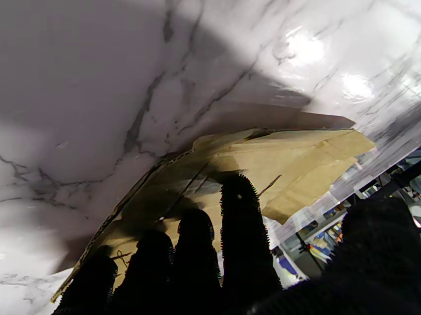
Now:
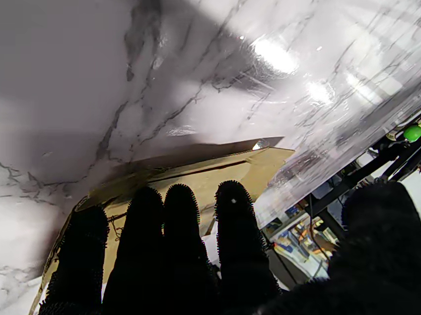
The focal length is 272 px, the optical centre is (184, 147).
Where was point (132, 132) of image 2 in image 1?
[169, 118]
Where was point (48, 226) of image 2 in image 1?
[72, 233]
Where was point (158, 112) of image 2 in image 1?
[202, 91]
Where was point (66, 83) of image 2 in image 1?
[80, 40]
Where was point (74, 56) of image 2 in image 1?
out of view
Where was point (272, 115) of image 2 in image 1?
[334, 99]
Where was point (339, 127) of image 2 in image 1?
[401, 117]
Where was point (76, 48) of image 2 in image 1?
out of view
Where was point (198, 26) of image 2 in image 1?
out of view
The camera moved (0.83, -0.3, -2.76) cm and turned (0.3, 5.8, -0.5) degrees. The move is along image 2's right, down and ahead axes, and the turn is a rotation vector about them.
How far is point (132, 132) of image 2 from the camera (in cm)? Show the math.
Match in image 1: (169, 118)
Lens distortion: small
Corrected for the turn = (169, 118) rotated by (-0.3, -5.8, 0.5) degrees = (141, 119)
Disparity in y = 119 − 132 = -13 px
Pixels from centre = 119 − 147 = -28 px
Depth = (focal length × move down − pixels from centre × move ahead) ÷ disparity = (272 × (-0.3) − (-28) × (-2.76)) ÷ (-13) = (-81.6 − 77.28) ÷ (-13) = -158.88 ÷ (-13) = 12.2 cm
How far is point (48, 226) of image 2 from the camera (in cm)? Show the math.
Match in image 1: (72, 233)
Lens distortion: small
Corrected for the turn = (72, 233) rotated by (-0.3, -5.8, 0.5) degrees = (37, 238)
Disparity in y = 238 − 226 = 12 px
Pixels from centre = 238 − 147 = 91 px
Depth = (focal length × move down − pixels from centre × move ahead) ÷ disparity = (272 × (-0.3) − 91 × (-2.76)) ÷ 12 = (-81.6 − (-251.16)) ÷ 12 = 169.56 ÷ 12 = 14.1 cm
